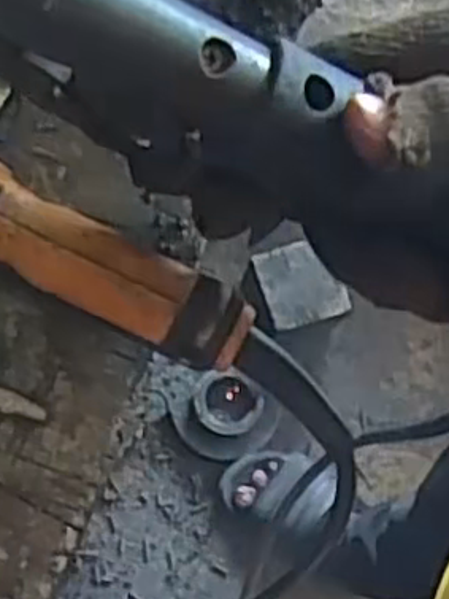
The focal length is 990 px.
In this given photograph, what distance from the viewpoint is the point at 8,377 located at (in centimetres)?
35.7

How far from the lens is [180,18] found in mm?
244

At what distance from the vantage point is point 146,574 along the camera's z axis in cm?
117.3

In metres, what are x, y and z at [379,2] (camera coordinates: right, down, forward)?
(0.207, -0.400, 1.405)

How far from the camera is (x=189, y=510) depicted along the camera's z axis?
1.20 m

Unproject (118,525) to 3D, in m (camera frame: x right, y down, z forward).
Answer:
(-0.129, 0.274, 1.184)

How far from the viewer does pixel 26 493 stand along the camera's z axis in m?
0.34

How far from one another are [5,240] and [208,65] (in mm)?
114

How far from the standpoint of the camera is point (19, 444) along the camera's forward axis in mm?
350

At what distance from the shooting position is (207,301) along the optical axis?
0.32m

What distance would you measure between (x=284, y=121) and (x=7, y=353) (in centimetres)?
15.6

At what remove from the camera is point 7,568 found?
0.34 metres

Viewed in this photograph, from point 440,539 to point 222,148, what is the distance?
835 mm

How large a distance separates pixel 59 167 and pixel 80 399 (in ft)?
0.29

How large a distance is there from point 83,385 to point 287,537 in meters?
0.90

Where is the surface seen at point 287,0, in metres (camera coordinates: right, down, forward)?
(0.023, -0.113, 0.390)

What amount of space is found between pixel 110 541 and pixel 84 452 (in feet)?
2.84

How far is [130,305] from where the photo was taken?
32.8 cm
